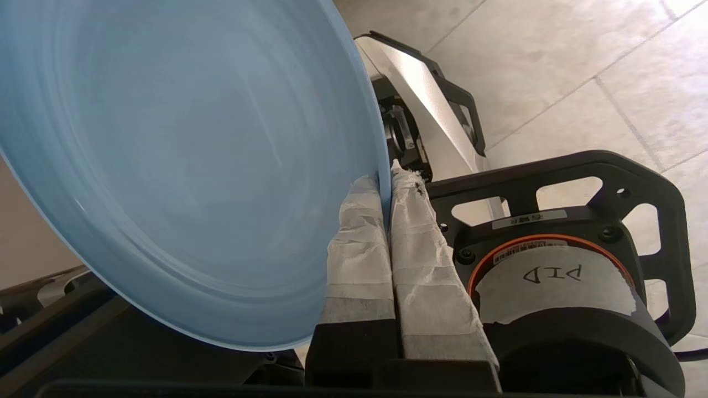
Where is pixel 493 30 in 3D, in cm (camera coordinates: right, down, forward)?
(35.8, -44.6, 93.5)

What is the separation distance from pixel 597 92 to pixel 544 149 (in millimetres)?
192

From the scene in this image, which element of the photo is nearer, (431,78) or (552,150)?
(431,78)

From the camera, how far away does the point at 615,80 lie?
2.990ft

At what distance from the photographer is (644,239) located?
1087 mm

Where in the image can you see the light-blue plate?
[182, 165]

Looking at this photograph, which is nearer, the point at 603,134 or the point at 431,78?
the point at 431,78

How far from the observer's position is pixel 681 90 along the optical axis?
884mm

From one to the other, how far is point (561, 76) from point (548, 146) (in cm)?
19.6

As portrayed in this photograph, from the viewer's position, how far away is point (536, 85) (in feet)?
3.171

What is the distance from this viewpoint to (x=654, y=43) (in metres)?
0.856

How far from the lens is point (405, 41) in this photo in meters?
1.006

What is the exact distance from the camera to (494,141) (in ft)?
3.506

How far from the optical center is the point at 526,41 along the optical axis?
92.5 cm

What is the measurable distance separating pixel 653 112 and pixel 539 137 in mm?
272

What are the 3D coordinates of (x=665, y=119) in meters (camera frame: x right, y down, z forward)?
(0.801, -0.210, 0.921)

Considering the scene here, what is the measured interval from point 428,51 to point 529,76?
0.280 metres
